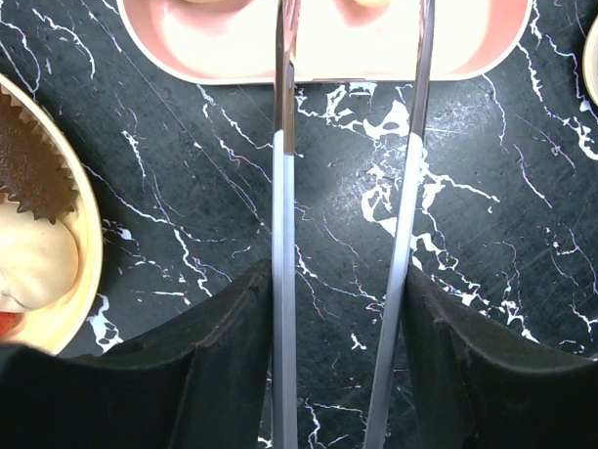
Direction to move the gripper sideways, toward the pink lunch box tray at x=206, y=40: left.
Sliding the pink lunch box tray at x=206, y=40 over to the tan plate at x=45, y=331 would move it in the image in this vertical direction: down.
The side of the image the tan plate at x=45, y=331 must move toward to reach the pink lunch box tray at x=206, y=40 is the right.
